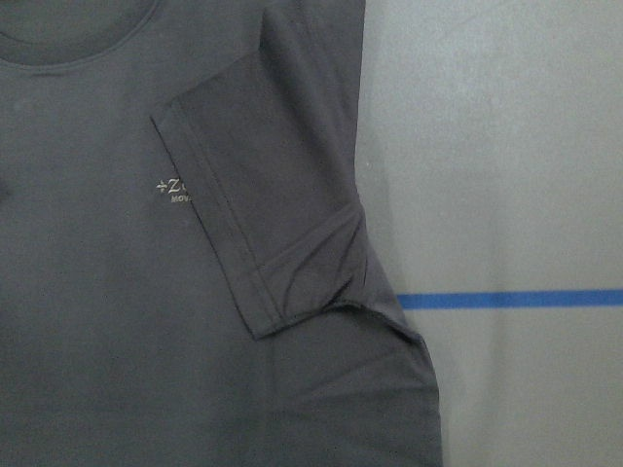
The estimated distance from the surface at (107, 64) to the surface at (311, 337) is 9.5 inches.
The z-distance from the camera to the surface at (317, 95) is 11.6 inches.
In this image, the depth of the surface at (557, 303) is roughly 10.5 inches.
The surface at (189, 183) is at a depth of 12.0 inches.
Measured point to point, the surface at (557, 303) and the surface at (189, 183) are 9.6 inches apart.
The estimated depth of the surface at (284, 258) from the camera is 11.4 inches.
